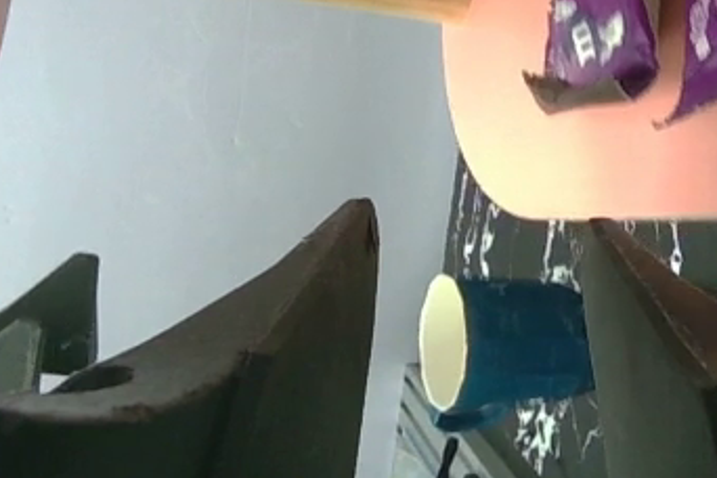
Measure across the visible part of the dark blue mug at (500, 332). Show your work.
True size ~ 7.8 cm
Opposite edges: (493, 280), (512, 407)
Size in pixels = sqrt((512 - 493)**2 + (407 - 280)**2) = 128 px
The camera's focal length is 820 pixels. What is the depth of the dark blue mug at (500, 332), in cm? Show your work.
Depth = focal length * true size / size in pixels = 820 * 7.8 / 128 = 50.0 cm
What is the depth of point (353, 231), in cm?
13.2
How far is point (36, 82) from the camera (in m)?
0.732
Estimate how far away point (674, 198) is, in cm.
17.2
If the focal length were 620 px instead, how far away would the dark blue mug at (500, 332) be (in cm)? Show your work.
Depth = focal length * true size / size in pixels = 620 * 7.8 / 128 = 37.8 cm
